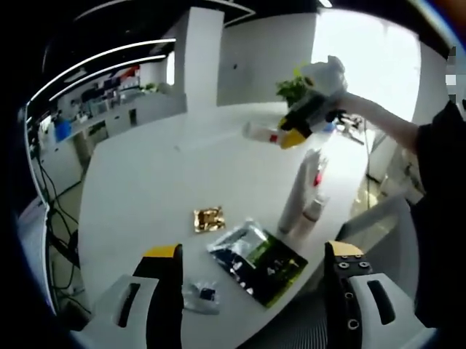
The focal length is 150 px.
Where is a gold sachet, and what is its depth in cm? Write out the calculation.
Pixel: (208, 219)
Edge pixels: (193, 222), (224, 217)
Size in pixels = sqrt((224 - 193)**2 + (222 - 217)**2) = 31 px
Actual size ~ 6.7 cm
Depth = focal length * actual size / size in pixels = 150 * 6.7 / 31 = 32.4 cm
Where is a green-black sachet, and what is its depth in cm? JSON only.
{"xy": [258, 259], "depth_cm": 24.9}
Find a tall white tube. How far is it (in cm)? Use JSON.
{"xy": [299, 186], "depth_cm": 19.7}
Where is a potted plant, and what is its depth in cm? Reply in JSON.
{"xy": [292, 88], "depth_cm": 91.2}
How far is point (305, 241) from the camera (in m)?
0.282
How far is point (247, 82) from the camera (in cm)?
258.0
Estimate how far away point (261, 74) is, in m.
2.359
